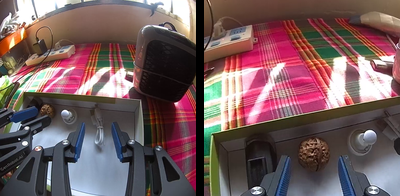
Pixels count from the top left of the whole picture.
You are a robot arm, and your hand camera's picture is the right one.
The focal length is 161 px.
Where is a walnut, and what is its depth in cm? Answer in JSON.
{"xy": [313, 154], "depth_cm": 12.5}
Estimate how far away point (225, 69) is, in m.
0.219
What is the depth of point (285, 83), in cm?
20.5
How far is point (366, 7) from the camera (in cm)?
39.5
